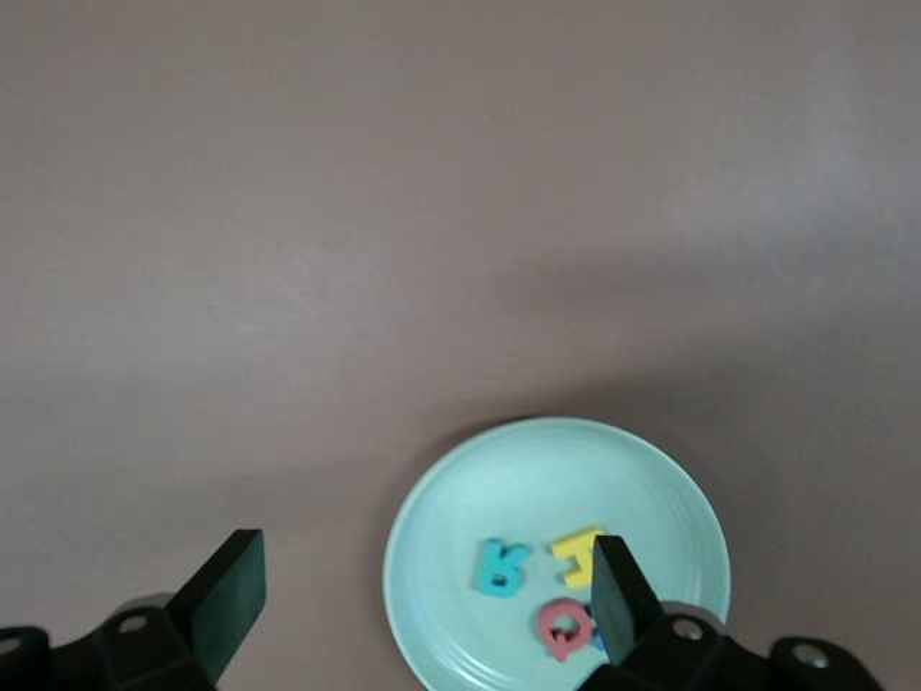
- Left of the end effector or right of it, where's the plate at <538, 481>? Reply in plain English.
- Relative to the gripper, the plate at <538, 481> is on the right.
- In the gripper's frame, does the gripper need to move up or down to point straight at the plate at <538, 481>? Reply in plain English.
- For pointing at the plate at <538, 481>, the required vertical shift in the gripper frame is down.
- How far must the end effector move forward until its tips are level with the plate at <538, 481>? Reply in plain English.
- To be level with the plate at <538, 481>, the gripper must still advance 6.9 in.
